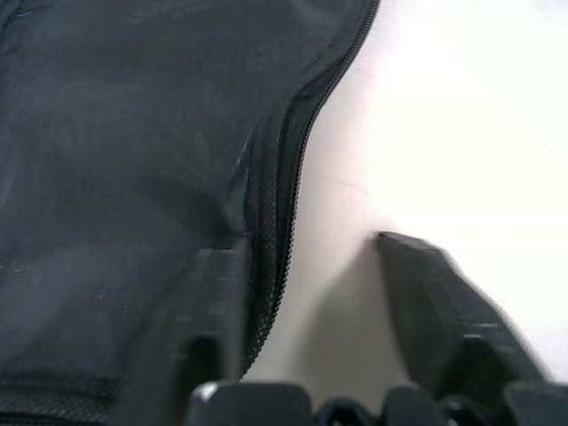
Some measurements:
The surface at column 435, row 307 and the surface at column 270, row 273: which is further from the camera? surface at column 270, row 273
The surface at column 225, row 205 and the surface at column 158, row 75: which is further from the camera? surface at column 158, row 75
The surface at column 457, row 311 and the surface at column 412, row 145: which is further from the camera? surface at column 412, row 145
What distance is the surface at column 338, row 140 from the camera at (centimetres)? Leave out the unit. 12.3
So how far is the surface at column 457, row 311 from the surface at column 270, row 273 (centimetres)? Leave out the unit. 5.3
